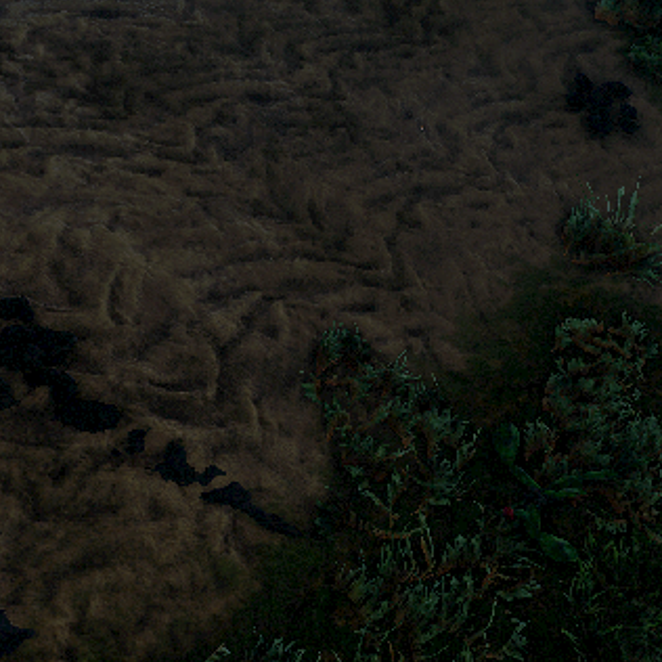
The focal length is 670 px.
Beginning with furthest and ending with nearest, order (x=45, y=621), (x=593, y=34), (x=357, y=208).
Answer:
(x=593, y=34) → (x=357, y=208) → (x=45, y=621)

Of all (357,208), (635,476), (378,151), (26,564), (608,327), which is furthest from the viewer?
(378,151)

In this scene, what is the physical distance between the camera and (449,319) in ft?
11.3

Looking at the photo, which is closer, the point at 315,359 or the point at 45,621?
the point at 45,621

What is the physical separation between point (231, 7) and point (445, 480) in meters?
4.66

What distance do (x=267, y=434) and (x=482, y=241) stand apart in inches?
82.3

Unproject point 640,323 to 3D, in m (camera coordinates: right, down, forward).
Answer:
(1.70, -0.04, 3.49)

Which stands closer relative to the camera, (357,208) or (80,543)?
(80,543)

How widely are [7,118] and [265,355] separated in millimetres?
2030

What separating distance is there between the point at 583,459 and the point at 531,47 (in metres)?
4.33

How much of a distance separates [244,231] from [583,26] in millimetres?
4408

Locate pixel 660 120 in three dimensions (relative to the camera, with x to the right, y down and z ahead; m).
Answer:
(2.70, -1.71, 5.18)

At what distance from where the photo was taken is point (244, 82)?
4740 mm

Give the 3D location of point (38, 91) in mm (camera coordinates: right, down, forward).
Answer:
(-1628, -1362, 4071)

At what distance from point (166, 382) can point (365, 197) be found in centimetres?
200

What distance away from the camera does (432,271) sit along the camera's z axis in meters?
3.72

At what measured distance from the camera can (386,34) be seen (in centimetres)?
573

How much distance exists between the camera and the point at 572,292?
3.76 m

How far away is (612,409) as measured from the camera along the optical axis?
306 centimetres

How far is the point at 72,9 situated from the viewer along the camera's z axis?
16.7ft

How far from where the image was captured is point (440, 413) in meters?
2.88

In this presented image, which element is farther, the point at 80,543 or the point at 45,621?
the point at 80,543

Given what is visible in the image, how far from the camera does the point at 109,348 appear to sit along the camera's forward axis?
2.56 m
